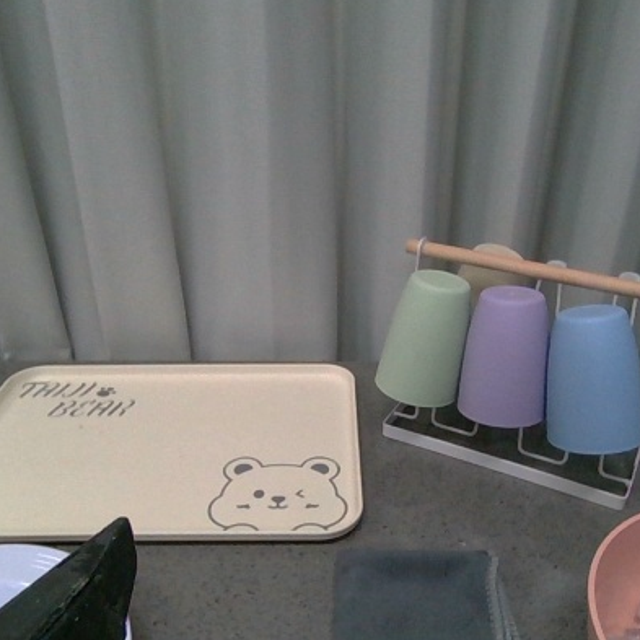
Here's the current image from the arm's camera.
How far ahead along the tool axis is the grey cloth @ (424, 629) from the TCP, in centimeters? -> 21.9 centimeters
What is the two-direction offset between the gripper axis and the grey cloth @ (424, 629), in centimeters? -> 5.0 centimeters to the right; 28.7 centimeters down
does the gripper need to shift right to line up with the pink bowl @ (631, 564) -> yes
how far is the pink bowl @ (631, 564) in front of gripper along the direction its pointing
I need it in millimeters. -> 220 millimeters
